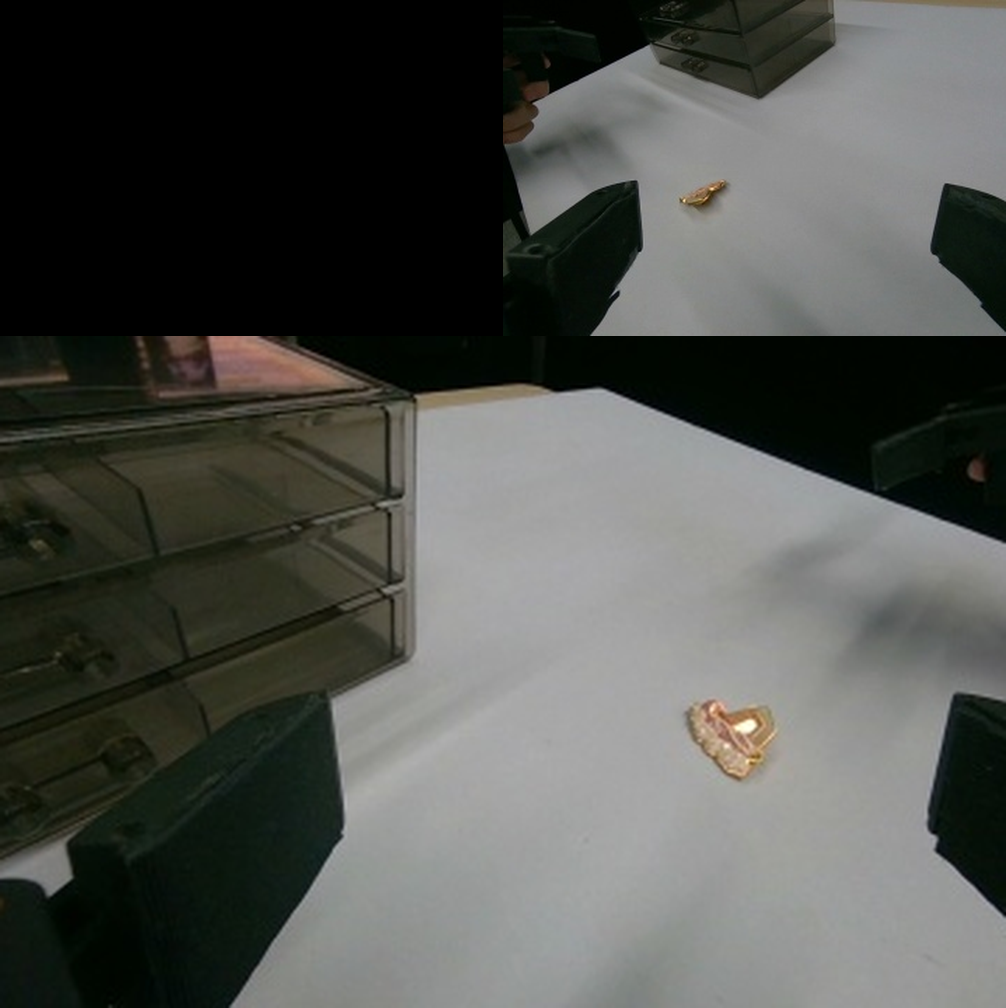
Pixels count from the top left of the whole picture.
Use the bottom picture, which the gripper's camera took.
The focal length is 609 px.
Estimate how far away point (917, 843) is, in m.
0.22
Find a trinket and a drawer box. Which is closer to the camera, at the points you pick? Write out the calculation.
Trinket: pixel (736, 738), depth ≈ 24.0 cm
Drawer box: pixel (161, 547), depth ≈ 15.3 cm
Depths: 15.3 < 24.0
Answer: drawer box
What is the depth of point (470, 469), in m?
0.42
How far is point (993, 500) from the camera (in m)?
0.31
